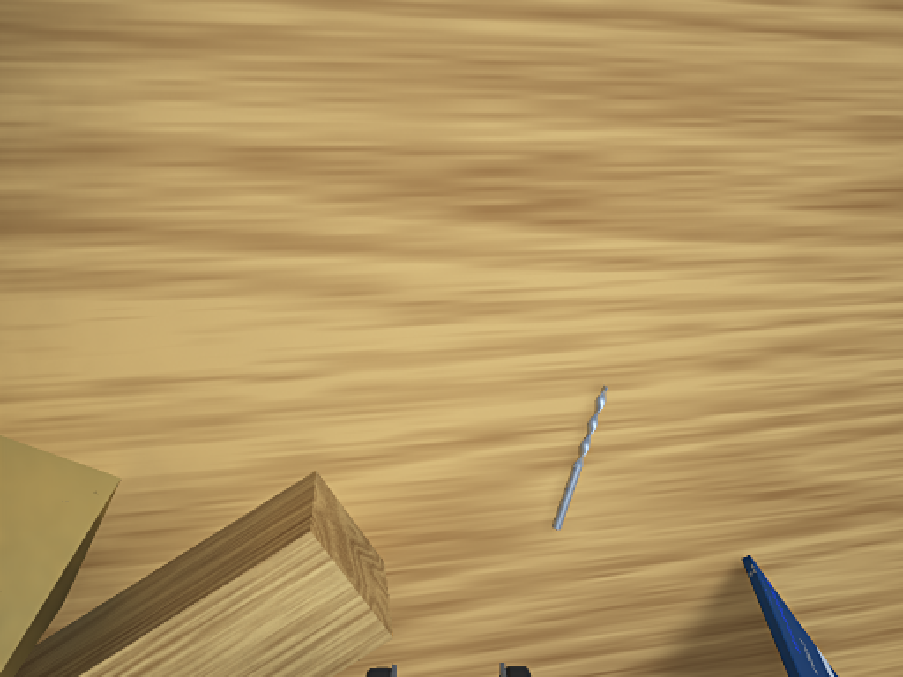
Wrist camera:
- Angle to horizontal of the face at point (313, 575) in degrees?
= 0
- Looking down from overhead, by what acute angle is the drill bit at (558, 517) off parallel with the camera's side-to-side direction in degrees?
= 73
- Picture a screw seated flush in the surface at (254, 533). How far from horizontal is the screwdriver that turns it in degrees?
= 0
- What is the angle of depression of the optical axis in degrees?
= 73
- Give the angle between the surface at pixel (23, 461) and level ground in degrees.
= 62
